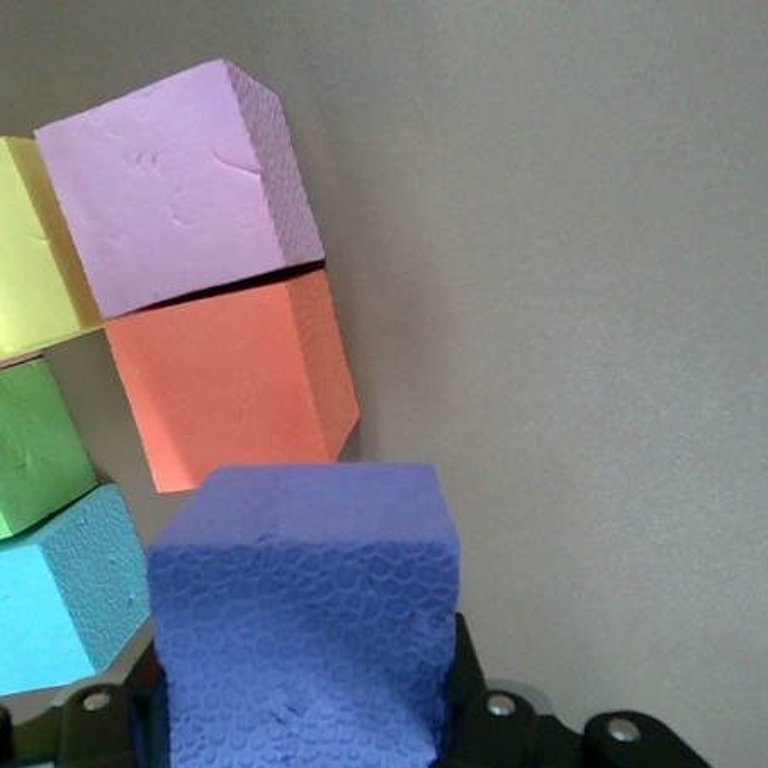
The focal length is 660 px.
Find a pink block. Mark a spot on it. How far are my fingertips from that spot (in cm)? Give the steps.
Where the fingertips would meet: pixel (317, 664), depth ≈ 16.4 cm
Pink block: pixel (175, 189), depth ≈ 19.1 cm
Forward = object depth − fingertip depth = 19.1 − 16.4 = 2.7 cm
Right of the fingertips ≈ -4.3 cm
Down from the fingertips ≈ -12.8 cm
Total distance = √(forward² + right² + down²) = √(2.7² + (-4.3)² + (-12.8)²) = 13.8 cm
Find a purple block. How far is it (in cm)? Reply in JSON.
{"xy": [304, 653], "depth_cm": 12.5}
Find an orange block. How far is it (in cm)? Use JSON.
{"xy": [237, 383], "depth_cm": 20.4}
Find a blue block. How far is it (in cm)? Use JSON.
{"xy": [33, 595], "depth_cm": 24.1}
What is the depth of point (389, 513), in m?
0.134
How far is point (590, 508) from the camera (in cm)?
25.6
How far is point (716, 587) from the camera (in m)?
0.257
